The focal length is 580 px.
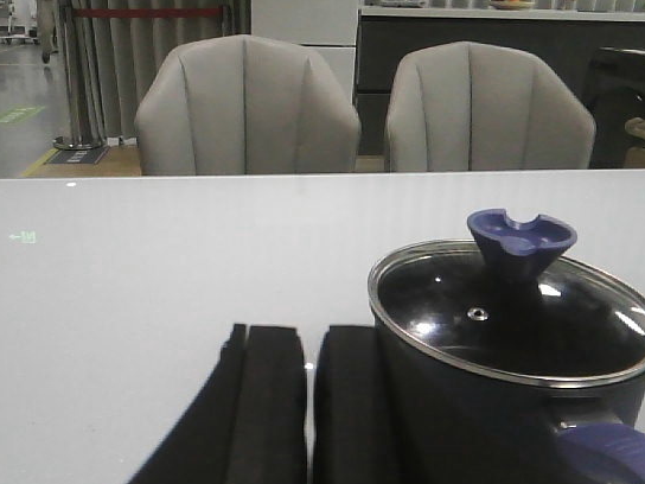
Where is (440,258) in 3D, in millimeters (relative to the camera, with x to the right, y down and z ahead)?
(82, 11, 407)

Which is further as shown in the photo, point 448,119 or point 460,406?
point 448,119

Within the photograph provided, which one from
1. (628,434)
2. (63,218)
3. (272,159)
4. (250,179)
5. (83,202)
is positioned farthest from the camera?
(272,159)

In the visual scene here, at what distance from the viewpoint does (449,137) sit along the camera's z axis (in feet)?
4.241

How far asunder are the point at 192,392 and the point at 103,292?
0.170 m

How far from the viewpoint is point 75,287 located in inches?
20.75

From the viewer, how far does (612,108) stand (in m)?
1.927

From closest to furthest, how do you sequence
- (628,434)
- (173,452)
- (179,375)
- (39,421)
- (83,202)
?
(173,452) < (628,434) < (39,421) < (179,375) < (83,202)

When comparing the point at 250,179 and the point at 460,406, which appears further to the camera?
the point at 250,179

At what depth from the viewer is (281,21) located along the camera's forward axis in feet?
8.528

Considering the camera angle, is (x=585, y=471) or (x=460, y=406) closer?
(x=585, y=471)

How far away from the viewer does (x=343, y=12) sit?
8.538ft

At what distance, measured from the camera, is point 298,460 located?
0.077 m

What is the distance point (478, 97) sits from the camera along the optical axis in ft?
4.267

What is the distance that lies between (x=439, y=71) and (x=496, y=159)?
234mm

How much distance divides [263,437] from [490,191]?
791 millimetres

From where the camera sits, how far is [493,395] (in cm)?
28.7

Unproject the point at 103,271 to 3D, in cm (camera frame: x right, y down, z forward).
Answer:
(-21.1, 2.8, 55.9)

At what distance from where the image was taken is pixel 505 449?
7.6 centimetres

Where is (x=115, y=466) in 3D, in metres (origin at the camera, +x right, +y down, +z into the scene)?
(-0.119, 0.129, 0.337)

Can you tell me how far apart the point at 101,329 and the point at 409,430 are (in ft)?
1.420

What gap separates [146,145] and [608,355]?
0.974 meters

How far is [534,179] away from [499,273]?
1.975 feet
